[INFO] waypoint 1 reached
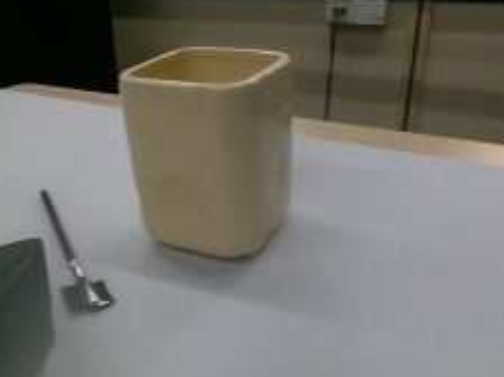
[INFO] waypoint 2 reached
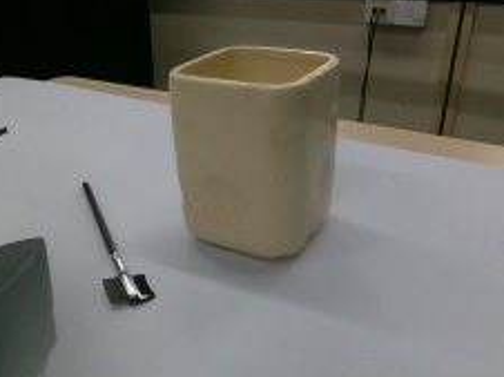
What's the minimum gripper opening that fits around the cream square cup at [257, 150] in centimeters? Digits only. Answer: 9.8
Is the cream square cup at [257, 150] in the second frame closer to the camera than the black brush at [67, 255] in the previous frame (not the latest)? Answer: Yes.
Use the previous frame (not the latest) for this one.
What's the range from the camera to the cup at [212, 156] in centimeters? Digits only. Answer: 25.6
